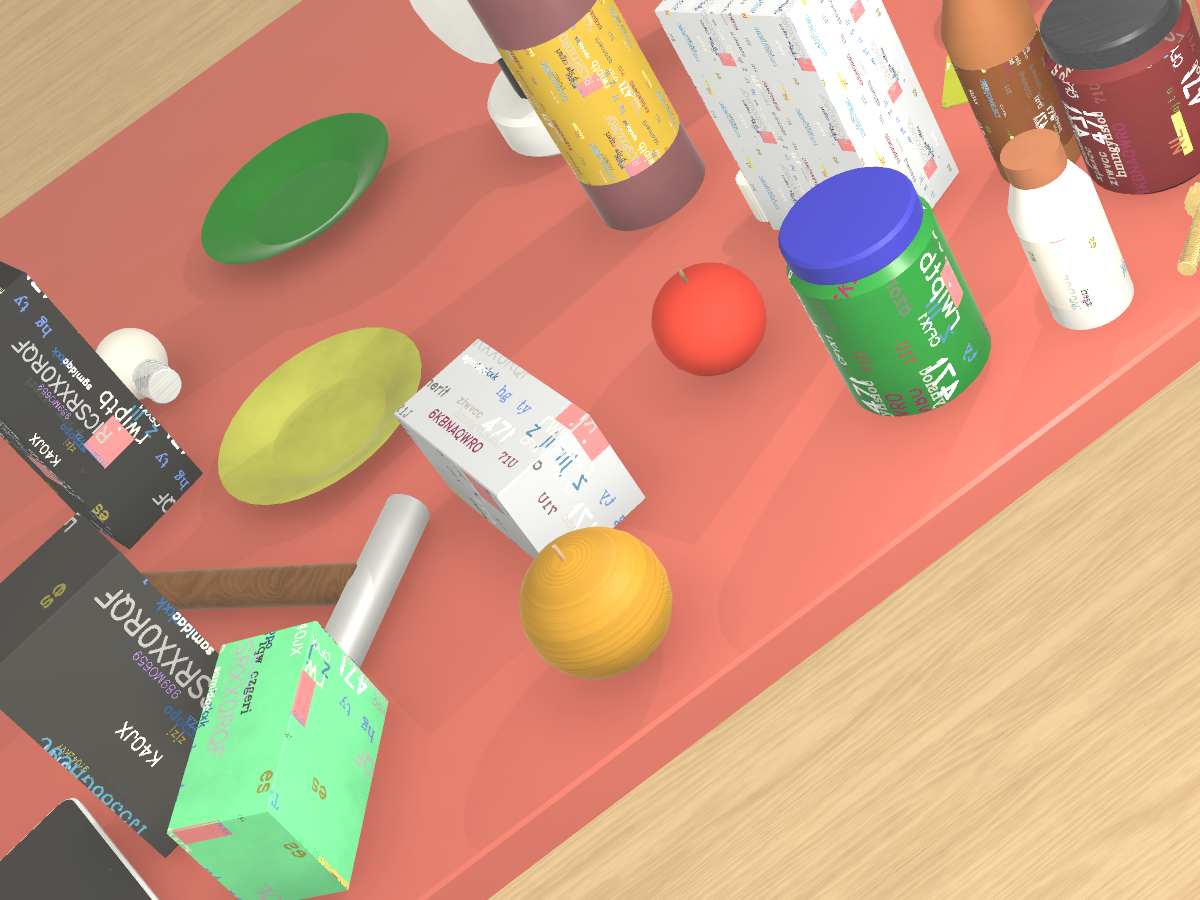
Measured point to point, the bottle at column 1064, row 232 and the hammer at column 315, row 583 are 0.5 m apart.
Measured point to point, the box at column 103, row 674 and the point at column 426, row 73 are 0.7 m apart.
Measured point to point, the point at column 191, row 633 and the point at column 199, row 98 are 0.8 m apart.
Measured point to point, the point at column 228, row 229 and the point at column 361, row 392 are 0.3 m apart.
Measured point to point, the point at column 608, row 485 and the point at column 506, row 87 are 0.4 m apart.
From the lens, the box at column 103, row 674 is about 1.0 m away.
